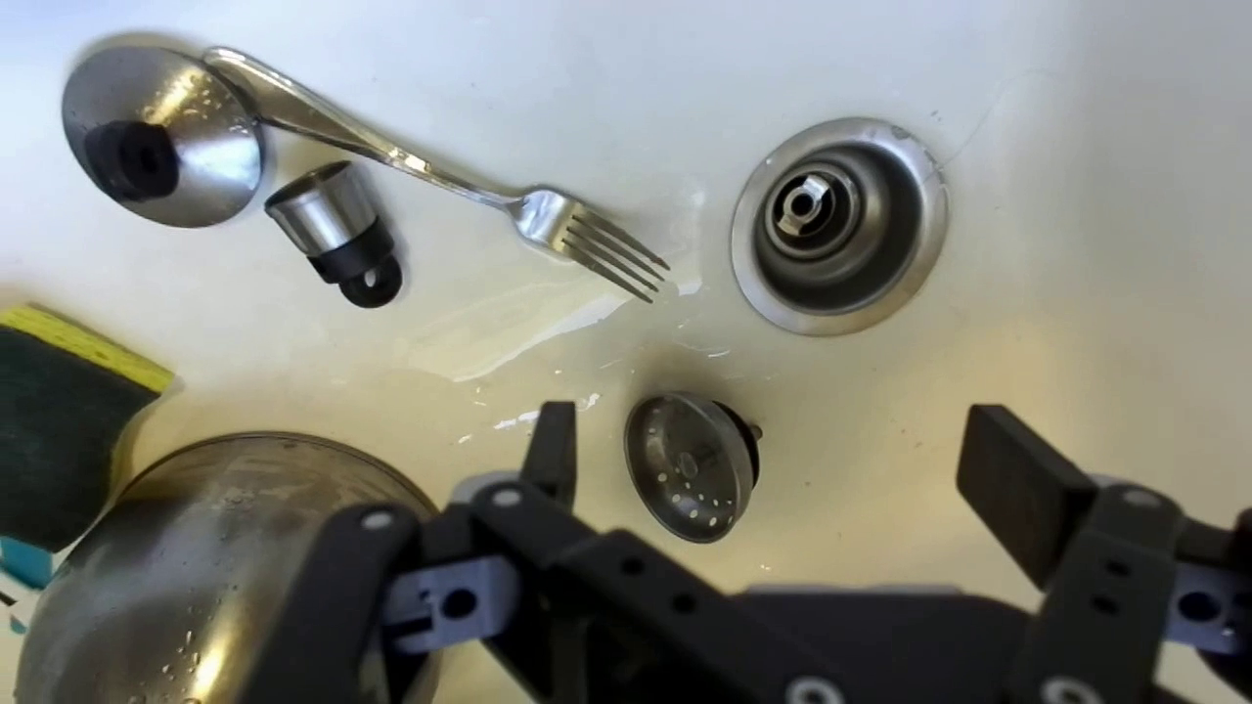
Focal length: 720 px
If this photo were placed immediately to the right of another photo, would the drain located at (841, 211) be closer to the join than to this photo's outer edge? No
A person stands across from the camera looking straight at it. To that person, is the metal lid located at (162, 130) on the left or right side of the drain? Right
